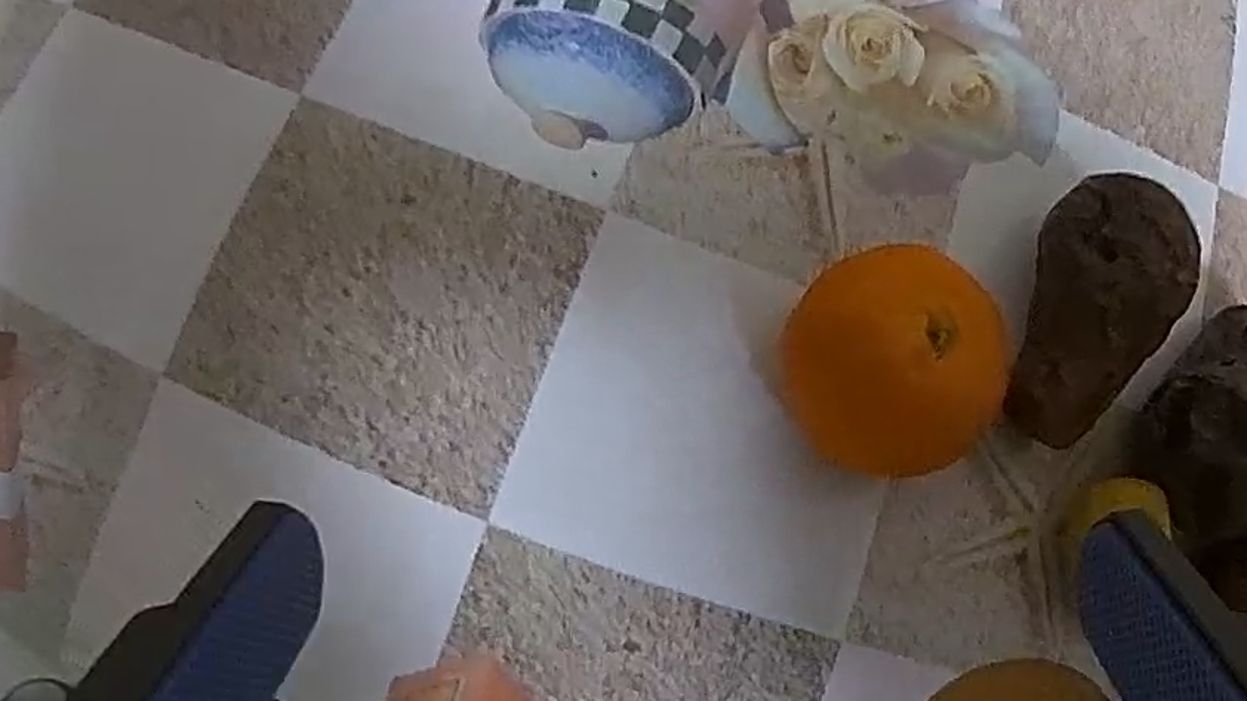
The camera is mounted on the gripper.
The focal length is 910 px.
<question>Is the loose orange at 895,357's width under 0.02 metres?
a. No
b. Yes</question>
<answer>a</answer>
